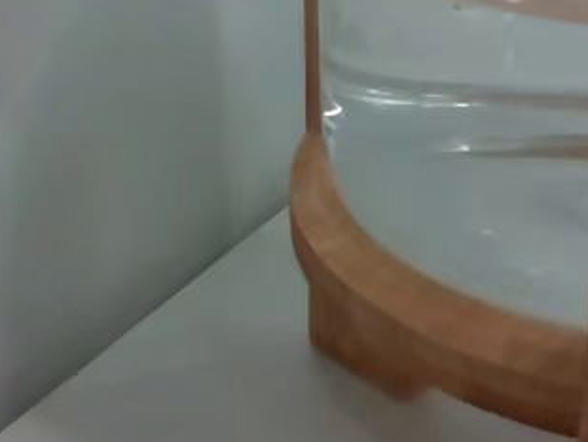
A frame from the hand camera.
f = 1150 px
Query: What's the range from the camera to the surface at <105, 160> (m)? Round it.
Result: 0.35 m.
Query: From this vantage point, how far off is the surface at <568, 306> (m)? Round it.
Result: It's about 0.21 m away.
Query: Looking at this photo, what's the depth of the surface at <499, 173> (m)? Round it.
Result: About 0.22 m.
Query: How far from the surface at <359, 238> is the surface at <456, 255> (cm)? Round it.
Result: Estimated: 2 cm.
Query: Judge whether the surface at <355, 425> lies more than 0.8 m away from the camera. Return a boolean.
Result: false
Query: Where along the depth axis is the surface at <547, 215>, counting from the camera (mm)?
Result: Maybe 213 mm.
